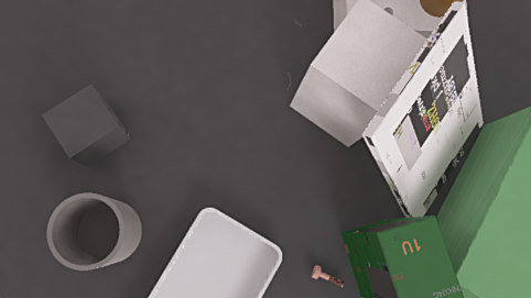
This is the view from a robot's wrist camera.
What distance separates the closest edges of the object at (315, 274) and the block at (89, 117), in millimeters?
131 mm
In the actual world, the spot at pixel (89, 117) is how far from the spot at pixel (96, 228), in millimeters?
62 mm
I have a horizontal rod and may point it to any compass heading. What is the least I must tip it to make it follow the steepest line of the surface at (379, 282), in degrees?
90°
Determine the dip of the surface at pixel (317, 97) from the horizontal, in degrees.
90°
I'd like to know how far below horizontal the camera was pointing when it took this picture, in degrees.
78°
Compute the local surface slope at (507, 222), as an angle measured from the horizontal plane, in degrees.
0°
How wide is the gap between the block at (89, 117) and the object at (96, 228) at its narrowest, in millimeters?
22 mm
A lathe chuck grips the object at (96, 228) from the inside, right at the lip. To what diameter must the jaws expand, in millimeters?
32 mm
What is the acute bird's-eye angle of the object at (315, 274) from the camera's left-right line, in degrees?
23°
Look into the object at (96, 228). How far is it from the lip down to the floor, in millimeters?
38 mm
